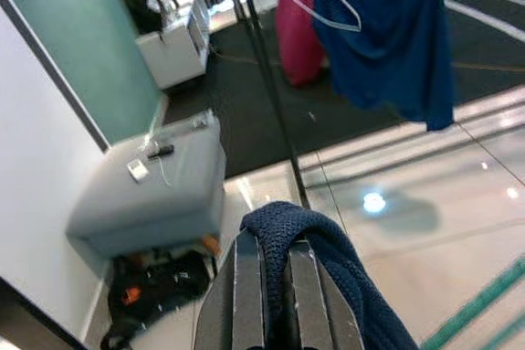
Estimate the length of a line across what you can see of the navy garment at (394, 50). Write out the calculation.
Actual span ≈ 34.0 cm
Opposite edges: (326, 50), (449, 50)
Apparent span = 449 - 326 = 123 px
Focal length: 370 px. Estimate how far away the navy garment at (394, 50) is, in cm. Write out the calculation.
Depth = focal length · actual span / apparent span = 370 · 34.0 / 123 = 102.3 cm
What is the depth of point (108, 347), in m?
1.132
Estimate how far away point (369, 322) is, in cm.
9.9
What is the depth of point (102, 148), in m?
1.558
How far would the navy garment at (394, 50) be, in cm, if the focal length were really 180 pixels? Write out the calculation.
Depth = focal length · actual span / apparent span = 180 · 34.0 / 123 = 49.8 cm
